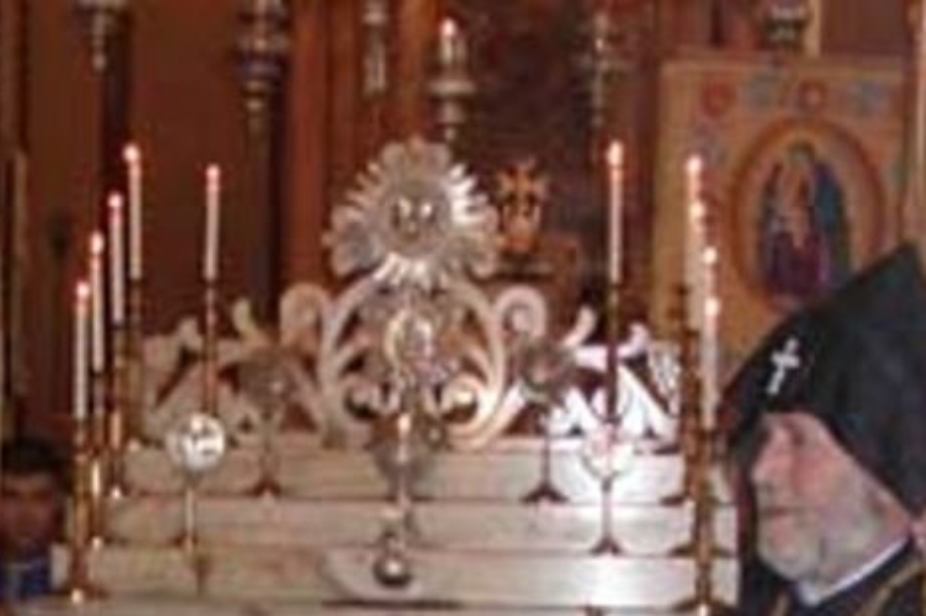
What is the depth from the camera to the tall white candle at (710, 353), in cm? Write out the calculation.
Edge pixels: (711, 292), (709, 429)
True size across the view ≈ 28.5 cm
Size in pixels = √((711 − 709)² + (429 − 292)²) = 137 px
Focal length ≈ 3350 px
Depth = focal length × true size ÷ size in pixels = 3350 × 28.5 ÷ 137 = 696.9 cm
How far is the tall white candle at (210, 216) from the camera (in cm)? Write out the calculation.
Edge pixels: (213, 163), (210, 283)
True size across the view ≈ 25.7 cm
Size in pixels = √((213 − 210)² + (283 − 163)²) = 120 px
Depth = focal length × true size ÷ size in pixels = 3350 × 25.7 ÷ 120 = 717.5 cm
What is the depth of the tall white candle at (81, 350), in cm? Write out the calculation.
Edge pixels: (81, 279), (81, 423)
True size across the view ≈ 31.3 cm
Size in pixels = 423 − 279 = 144 px
Depth = focal length × true size ÷ size in pixels = 3350 × 31.3 ÷ 144 = 728.2 cm
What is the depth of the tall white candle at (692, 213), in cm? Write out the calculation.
Edge pixels: (696, 151), (693, 291)
True size across the view ≈ 29.6 cm
Size in pixels = √((696 − 693)² + (291 − 151)²) = 140 px
Depth = focal length × true size ÷ size in pixels = 3350 × 29.6 ÷ 140 = 708.3 cm
